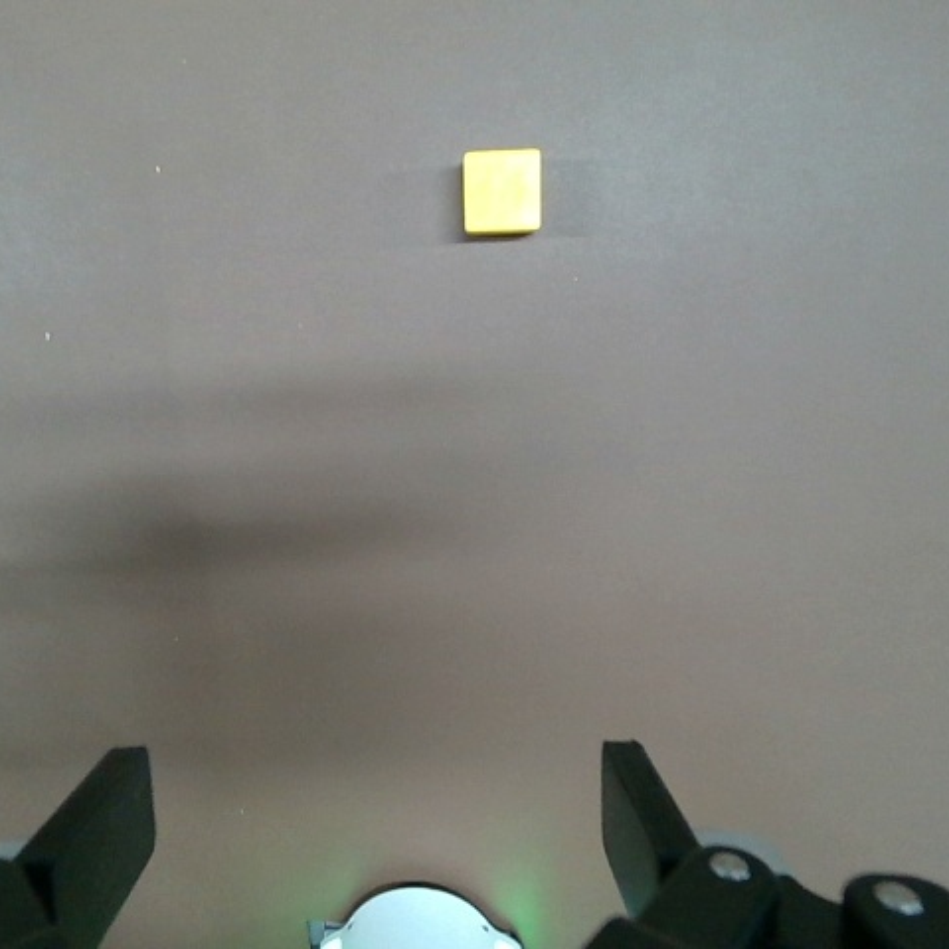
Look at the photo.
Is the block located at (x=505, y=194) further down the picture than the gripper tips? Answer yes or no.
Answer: no
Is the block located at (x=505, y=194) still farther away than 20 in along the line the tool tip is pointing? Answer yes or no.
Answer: no
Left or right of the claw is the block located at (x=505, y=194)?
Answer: right
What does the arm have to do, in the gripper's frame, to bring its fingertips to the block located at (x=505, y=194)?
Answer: right by 2.5 in, up by 8.0 in, forward by 14.1 in
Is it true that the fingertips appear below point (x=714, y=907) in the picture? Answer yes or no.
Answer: no
